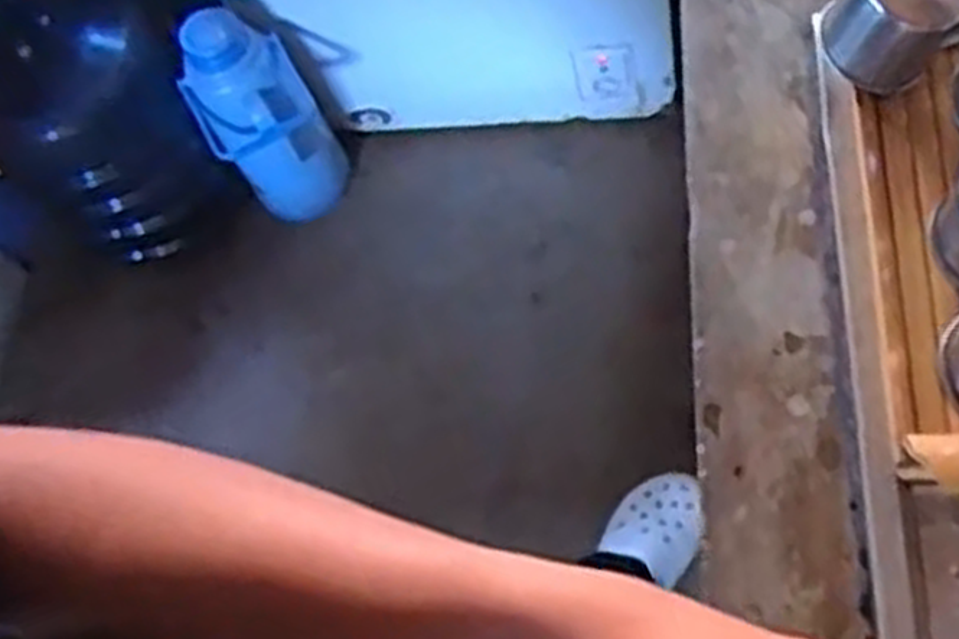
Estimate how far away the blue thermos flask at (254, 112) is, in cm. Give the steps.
Opposite edges: (195, 9), (320, 217)
Physical size: about 32.7 cm
Apparent size = sqrt((320 - 195)^2 + (217 - 9)^2) = 243 px
Focal length: about 1150 px
Depth = focal length * physical size / apparent size = 1150 * 32.7 / 243 = 154.8 cm
